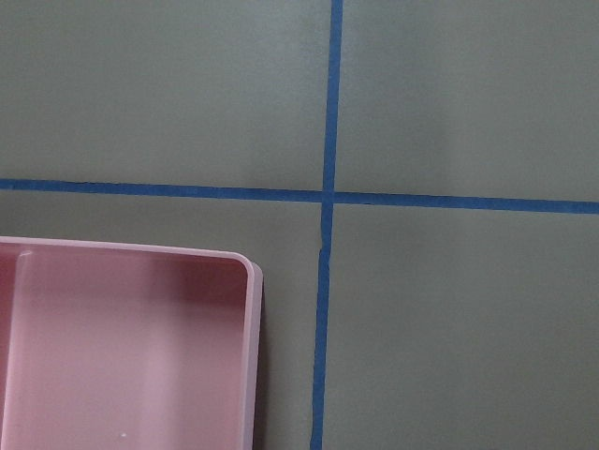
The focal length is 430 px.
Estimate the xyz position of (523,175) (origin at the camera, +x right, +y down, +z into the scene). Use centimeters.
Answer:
(19.2, -4.1, 37.2)

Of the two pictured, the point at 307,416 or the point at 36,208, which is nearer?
the point at 307,416

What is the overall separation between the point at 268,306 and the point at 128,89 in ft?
0.772

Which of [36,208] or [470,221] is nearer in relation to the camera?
[470,221]

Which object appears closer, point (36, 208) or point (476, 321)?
point (476, 321)

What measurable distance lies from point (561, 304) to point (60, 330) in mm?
436

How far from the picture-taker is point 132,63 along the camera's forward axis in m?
0.399

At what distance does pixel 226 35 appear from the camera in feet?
1.295

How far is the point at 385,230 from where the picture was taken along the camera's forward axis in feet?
1.235

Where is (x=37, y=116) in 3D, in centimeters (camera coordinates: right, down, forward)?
(-24.4, -9.9, 40.2)

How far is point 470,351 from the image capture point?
36.7cm

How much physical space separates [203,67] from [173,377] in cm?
27.8

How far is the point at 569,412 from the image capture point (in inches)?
14.14

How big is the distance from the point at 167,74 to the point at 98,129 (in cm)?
8.1

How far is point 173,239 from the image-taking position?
1.270 ft

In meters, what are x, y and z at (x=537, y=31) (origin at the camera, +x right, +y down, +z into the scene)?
(0.208, -0.168, 0.378)

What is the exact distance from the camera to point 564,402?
1.180 feet

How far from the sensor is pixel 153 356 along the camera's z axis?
381 millimetres

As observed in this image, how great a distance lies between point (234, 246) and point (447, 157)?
0.202 metres

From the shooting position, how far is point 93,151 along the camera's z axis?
0.397 m

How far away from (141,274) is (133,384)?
97 mm
